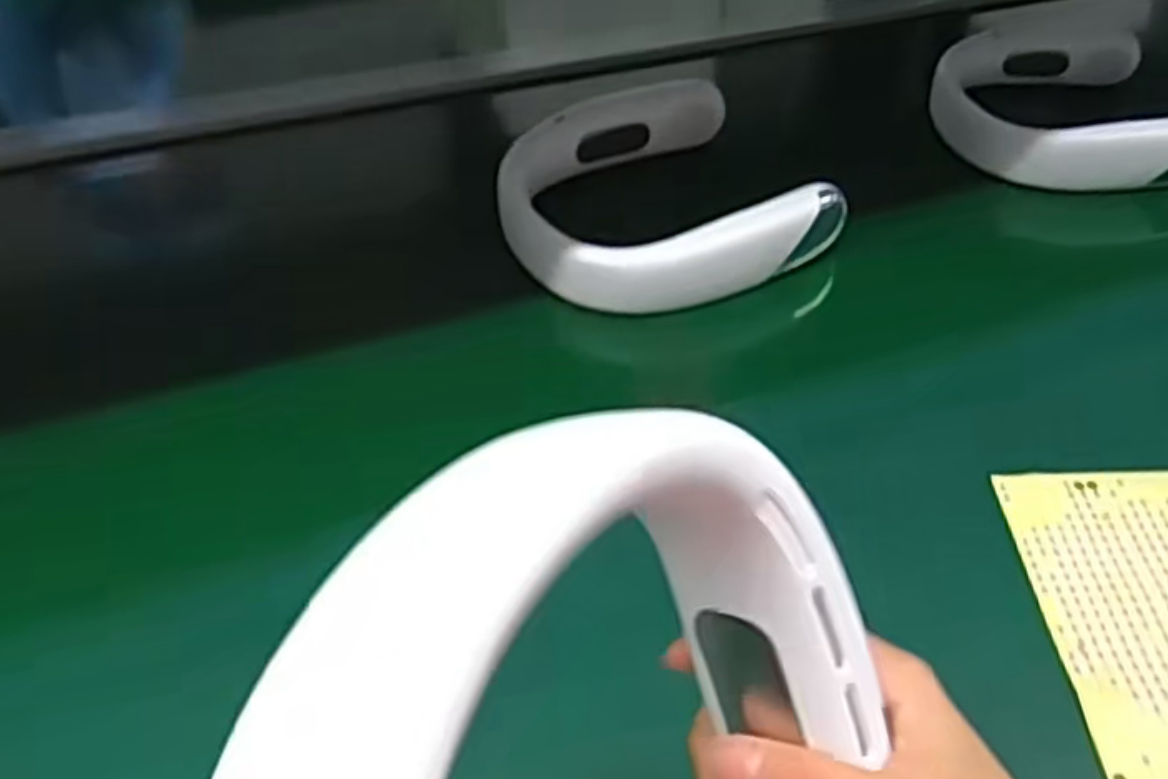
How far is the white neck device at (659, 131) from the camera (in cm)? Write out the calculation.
Edges: (495, 201), (847, 201)
Real size ≈ 23.5 cm
Size in pixels = 847 - 495 = 352 px
Focal length ≈ 1020 px
Distance = focal length × real size / size in pixels = 1020 × 23.5 / 352 = 68.1 cm
